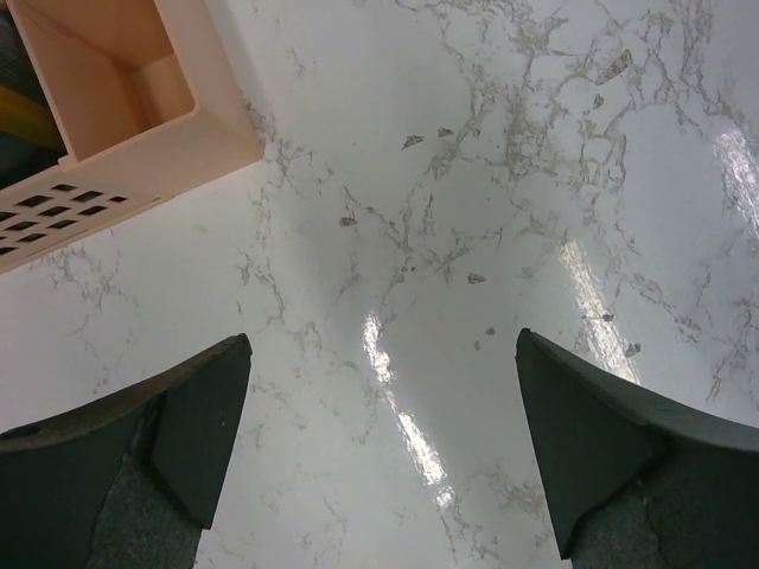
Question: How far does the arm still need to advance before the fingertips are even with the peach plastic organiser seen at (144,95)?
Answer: 194 mm or so.

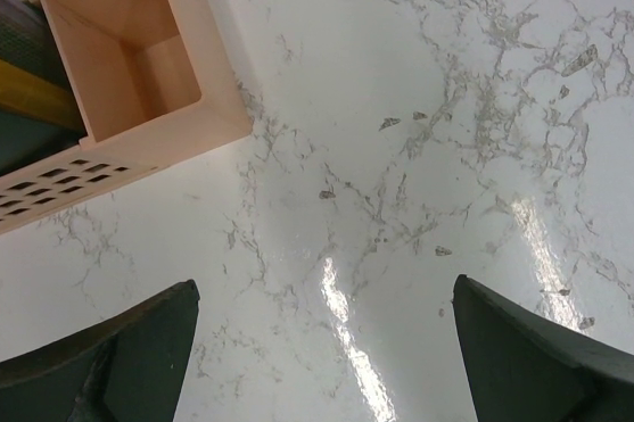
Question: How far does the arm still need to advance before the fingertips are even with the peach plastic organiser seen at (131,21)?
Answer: 192 mm or so.

